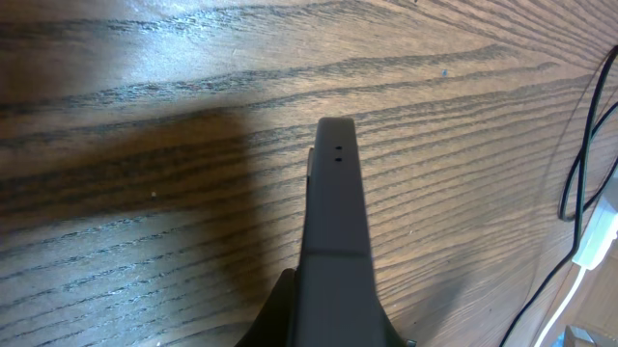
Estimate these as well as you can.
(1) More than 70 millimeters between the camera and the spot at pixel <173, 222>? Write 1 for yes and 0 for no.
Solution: 1
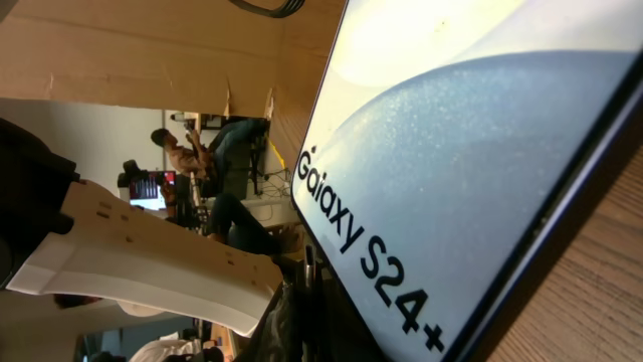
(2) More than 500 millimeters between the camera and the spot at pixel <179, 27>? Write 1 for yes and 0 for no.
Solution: 1
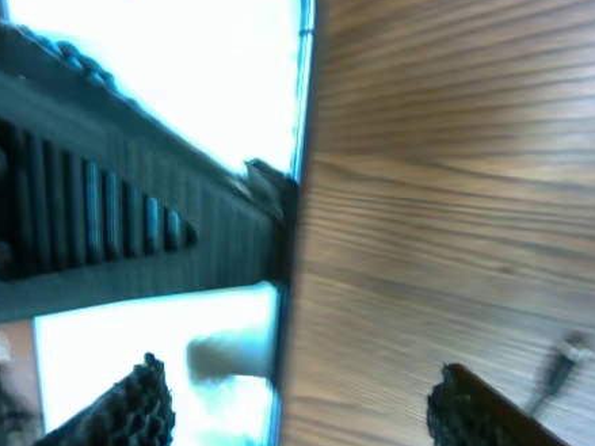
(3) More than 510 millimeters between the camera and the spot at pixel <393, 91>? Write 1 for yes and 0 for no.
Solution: 0
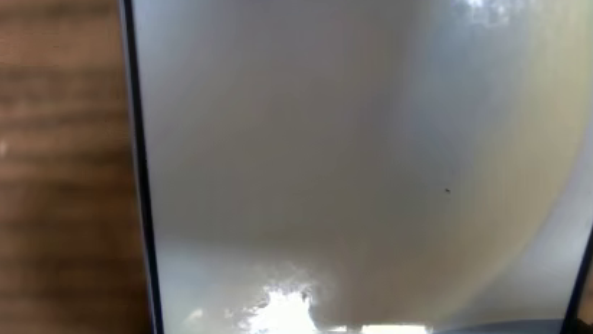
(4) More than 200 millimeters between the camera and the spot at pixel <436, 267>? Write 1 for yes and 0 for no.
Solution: 0
